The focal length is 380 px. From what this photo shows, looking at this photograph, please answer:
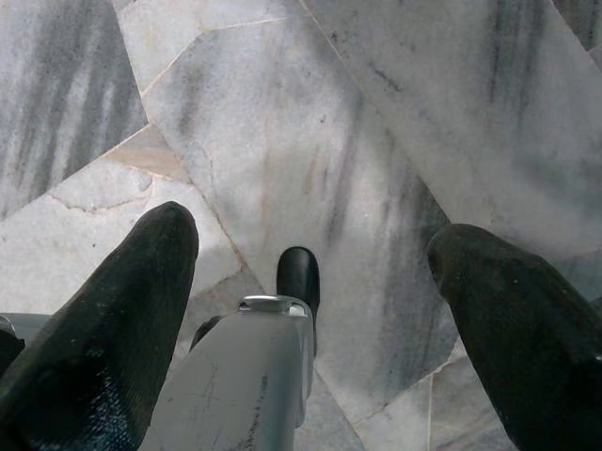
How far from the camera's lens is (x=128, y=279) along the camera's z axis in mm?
67

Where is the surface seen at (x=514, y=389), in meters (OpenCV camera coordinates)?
(0.040, 0.031, 0.070)

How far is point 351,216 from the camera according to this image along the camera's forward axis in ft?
2.04

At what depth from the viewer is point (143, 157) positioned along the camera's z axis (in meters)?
0.64

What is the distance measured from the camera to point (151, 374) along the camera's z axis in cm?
7.2

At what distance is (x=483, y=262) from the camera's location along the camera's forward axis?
7.9cm

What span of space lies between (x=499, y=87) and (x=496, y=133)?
0.07m

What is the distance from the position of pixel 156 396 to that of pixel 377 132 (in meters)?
0.59

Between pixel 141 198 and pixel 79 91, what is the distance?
214mm

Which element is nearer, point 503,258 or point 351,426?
point 503,258

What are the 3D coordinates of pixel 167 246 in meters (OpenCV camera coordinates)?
(-0.027, 0.005, 0.079)

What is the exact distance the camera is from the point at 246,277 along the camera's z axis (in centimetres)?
63.3

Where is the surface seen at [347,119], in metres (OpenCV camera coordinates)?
(0.078, -0.166, 0.617)

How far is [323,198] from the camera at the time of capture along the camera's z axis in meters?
0.62

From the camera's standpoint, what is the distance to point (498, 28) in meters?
0.60

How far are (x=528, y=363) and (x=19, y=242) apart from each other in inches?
31.25

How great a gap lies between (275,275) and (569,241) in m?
0.47

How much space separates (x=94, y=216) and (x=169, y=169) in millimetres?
154

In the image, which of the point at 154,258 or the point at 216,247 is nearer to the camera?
the point at 154,258

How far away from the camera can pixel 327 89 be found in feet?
2.03
